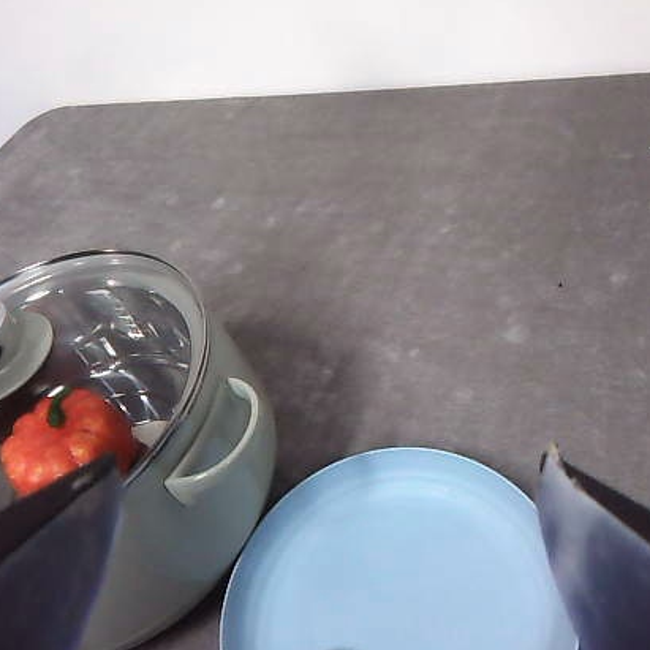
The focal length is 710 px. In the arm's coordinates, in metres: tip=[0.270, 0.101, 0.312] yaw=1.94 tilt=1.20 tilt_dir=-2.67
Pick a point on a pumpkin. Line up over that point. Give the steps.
Pumpkin: pixel (65, 438)
Spot straight below the gripper: below the picture
Gap right in the picture: about -0.215 m
Gap up in the picture: about 0.198 m
Picture right, in the arm's axes = (cos(yaw), sin(yaw)) = (cos(1.94), sin(1.94)) = (-0.361, 0.933)
Picture up, in the arm's axes = (-sin(yaw), cos(yaw)) = (-0.933, -0.361)
Move = gap right * picture right + gap up * picture up = -0.215 * (-0.361, 0.933) + 0.198 * (-0.933, -0.361) = (-0.107, -0.272) m
Target = tip + move = (0.270, 0.101) + (-0.107, -0.272) = (0.163, -0.171) m
Length of the move = sqrt((-0.107)^2 + (-0.272)^2) = 0.292 m
Lined up to begin with (within 0.02 m)? 0.292 >= 0.02, so no
